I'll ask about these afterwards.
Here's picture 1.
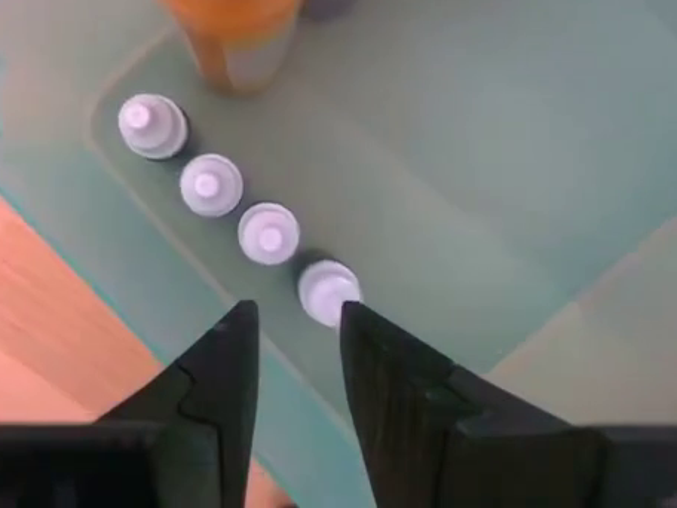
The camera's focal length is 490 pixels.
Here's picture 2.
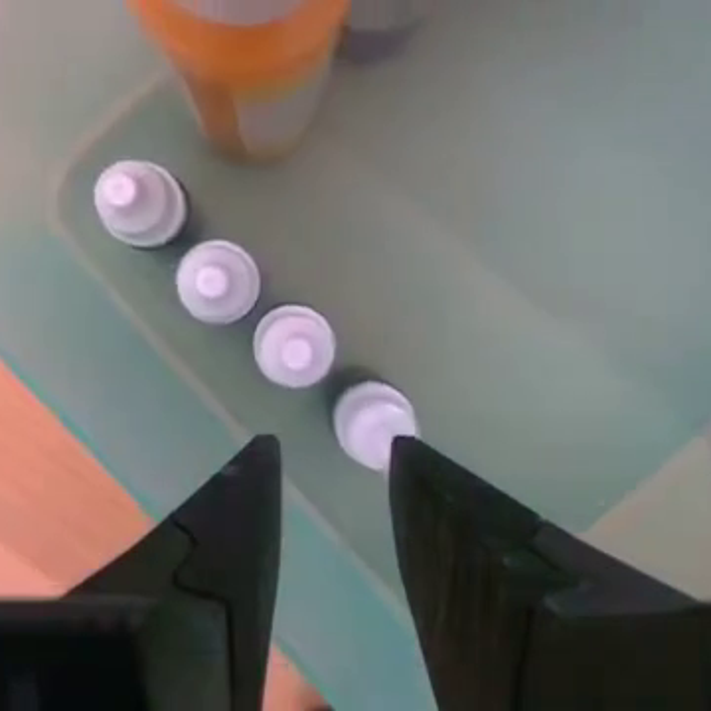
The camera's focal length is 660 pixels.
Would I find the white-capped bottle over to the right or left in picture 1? Left
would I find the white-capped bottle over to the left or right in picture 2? Left
